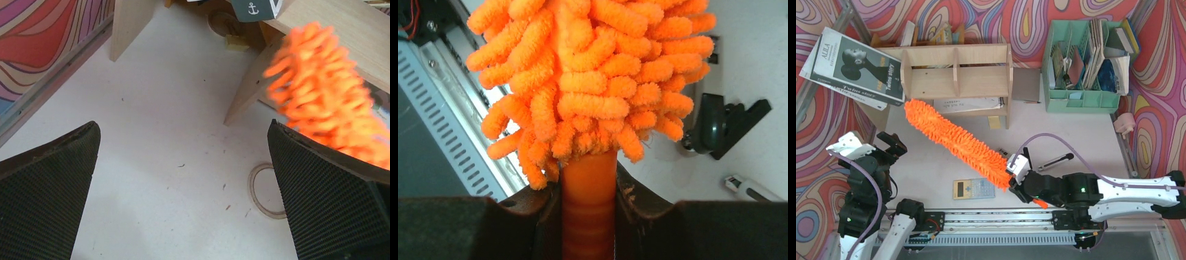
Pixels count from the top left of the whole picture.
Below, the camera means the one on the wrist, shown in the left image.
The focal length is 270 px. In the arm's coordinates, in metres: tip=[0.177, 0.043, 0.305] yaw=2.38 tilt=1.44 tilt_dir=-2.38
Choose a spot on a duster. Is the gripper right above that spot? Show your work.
Duster: at (324, 101)
Spot straight below the gripper: (125, 211)
Offset right in the image ≈ 0.115 m
Offset up in the image ≈ 0.039 m
Image right, in the arm's axes = (cos(yaw), sin(yaw)) = (cos(2.38), sin(2.38)) = (-0.724, 0.690)
Image up, in the arm's axes = (-sin(yaw), cos(yaw)) = (-0.690, -0.724)
Move = offset right · image right + offset up · image up = 0.115 · (-0.724, 0.690) + 0.039 · (-0.690, -0.724) = (-0.110, 0.051) m
Goal = tip + move = (0.177, 0.043) + (-0.110, 0.051) = (0.067, 0.094) m
Length of the move = √((-0.110)² + 0.051²) = 0.121 m
Lined up (within 0.02 m)? 0.121 ≥ 0.02, so no
